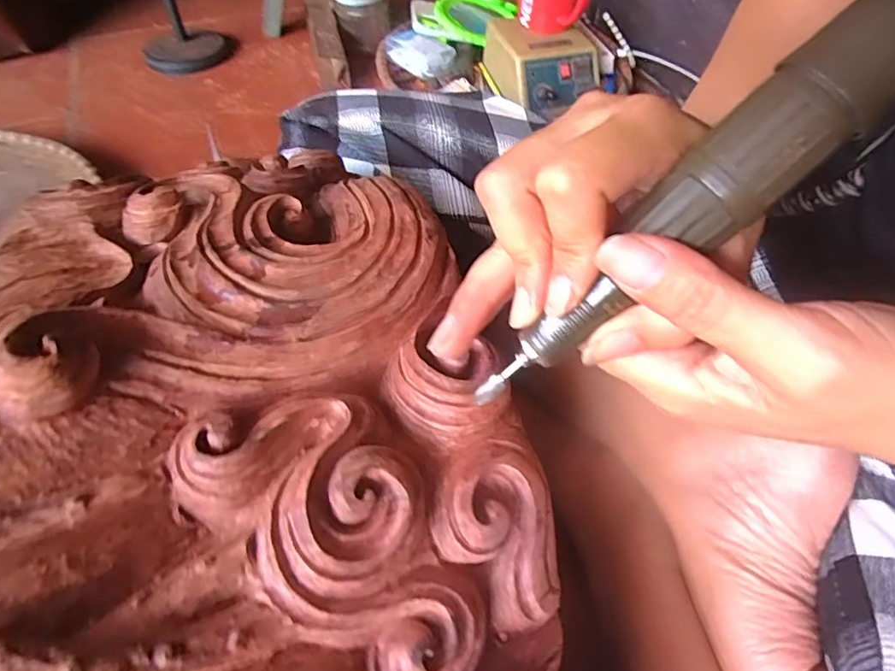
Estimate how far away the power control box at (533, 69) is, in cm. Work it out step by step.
Edges: (482, 67), (599, 67)
Real size ≈ 15.3 cm
Apparent size = 599 - 482 = 117 px
Focal length ≈ 550 px
Distance from the camera = focal length · real size / apparent size = 550 · 15.3 / 117 = 71.9 cm
